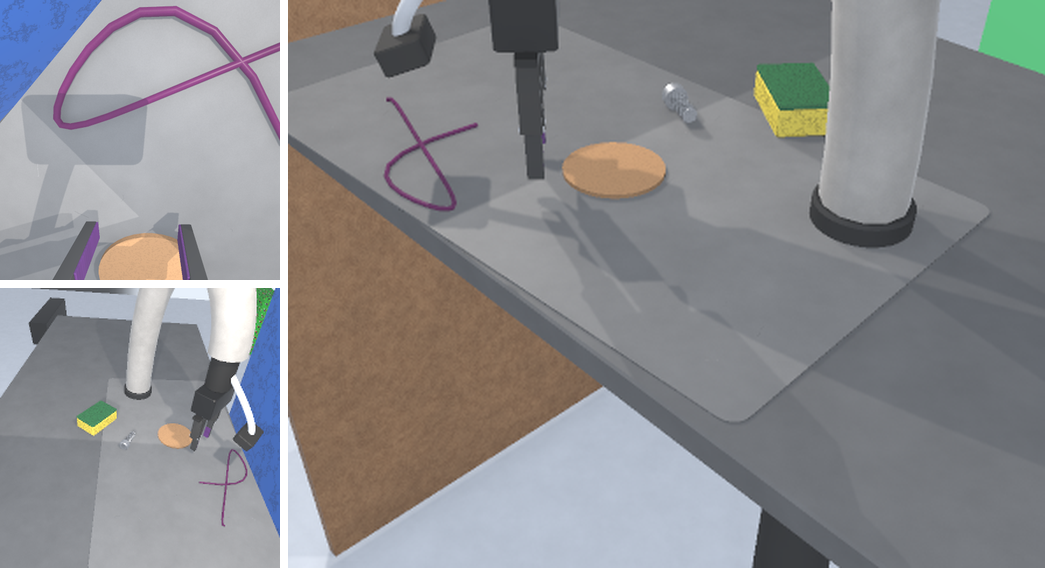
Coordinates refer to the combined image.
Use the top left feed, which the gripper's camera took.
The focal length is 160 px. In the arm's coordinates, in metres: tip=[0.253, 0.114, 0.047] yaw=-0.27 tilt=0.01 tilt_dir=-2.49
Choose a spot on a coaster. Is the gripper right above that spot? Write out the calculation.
Coaster: at (142, 258)
Where the gripper would land: (141, 211)
Error right in the picture ~ 0.002 m
Error up in the picture ~ -0.047 m
Picture right, in the arm's axes = (cos(yaw), sin(yaw)) = (cos(-0.27), sin(-0.27)) = (0.964, -0.267)
Picture up, in the arm's axes = (-sin(yaw), cos(yaw)) = (0.267, 0.964)
Move = error right * picture right + error up * picture up = 0.002 * (0.964, -0.267) + (-0.047) * (0.267, 0.964) = (-0.011, -0.046) m
Goal = tip + move = (0.253, 0.114) + (-0.011, -0.046) = (0.242, 0.068) m
Length of the move = sqrt((-0.011)**2 + (-0.046)**2) = 0.047 m
Lined up (within 0.02 m)? 0.047 >= 0.02, so no
